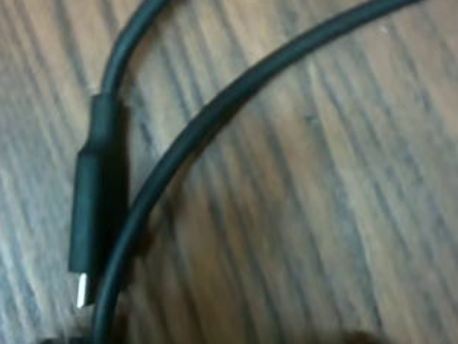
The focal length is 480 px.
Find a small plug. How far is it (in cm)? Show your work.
Location: (99, 200)
Endpoints: (92, 302), (109, 95)
Size in pixels = √((109 − 92)² + (302 − 95)²) = 208 px
Physical size ≈ 4.2 cm
Distance = focal length × physical size / size in pixels = 480 × 4.2 / 208 = 9.7 cm
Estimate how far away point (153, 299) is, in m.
0.10
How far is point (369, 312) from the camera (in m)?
0.10
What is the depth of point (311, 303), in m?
0.10
